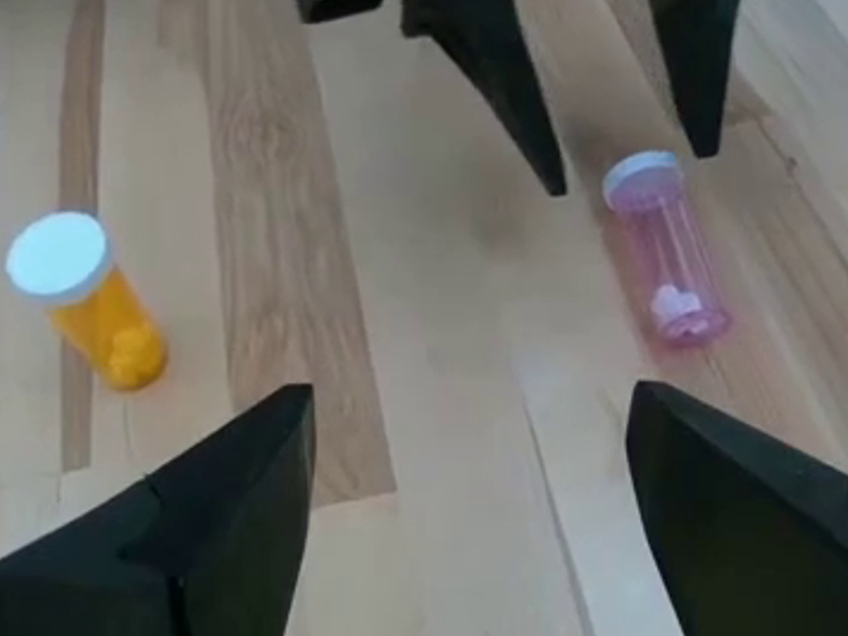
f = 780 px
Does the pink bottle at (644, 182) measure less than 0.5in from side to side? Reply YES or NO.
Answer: NO
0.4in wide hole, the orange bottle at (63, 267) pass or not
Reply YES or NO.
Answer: NO
